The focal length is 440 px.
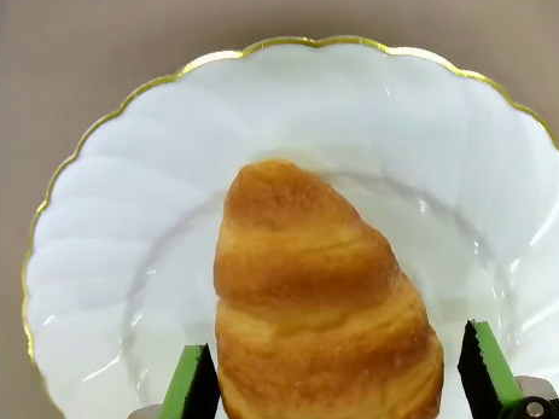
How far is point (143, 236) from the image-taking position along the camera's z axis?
132mm

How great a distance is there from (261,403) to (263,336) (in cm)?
2.0

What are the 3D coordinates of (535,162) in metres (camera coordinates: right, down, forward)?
(0.076, -0.015, 0.114)

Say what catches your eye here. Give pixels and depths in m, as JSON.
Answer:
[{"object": "golden-brown croissant", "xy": [324, 344], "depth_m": 0.105}, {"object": "round white plate", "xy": [495, 205], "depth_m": 0.121}]

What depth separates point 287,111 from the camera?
4.56 inches

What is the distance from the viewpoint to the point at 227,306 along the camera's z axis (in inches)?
4.49

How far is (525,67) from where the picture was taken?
120mm

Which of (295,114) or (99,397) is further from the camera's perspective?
(99,397)

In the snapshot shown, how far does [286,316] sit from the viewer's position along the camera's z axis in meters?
0.106

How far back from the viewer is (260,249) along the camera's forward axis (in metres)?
0.107

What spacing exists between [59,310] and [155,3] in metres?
0.110

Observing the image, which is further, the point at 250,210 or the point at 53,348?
the point at 53,348

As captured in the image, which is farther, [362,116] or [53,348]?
[53,348]

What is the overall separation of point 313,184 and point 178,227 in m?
0.046

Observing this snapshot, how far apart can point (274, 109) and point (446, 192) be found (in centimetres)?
5.5

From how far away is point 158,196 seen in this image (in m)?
0.127

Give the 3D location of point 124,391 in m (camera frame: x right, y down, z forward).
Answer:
(-0.061, 0.071, 0.154)

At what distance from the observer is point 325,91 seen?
4.46 inches
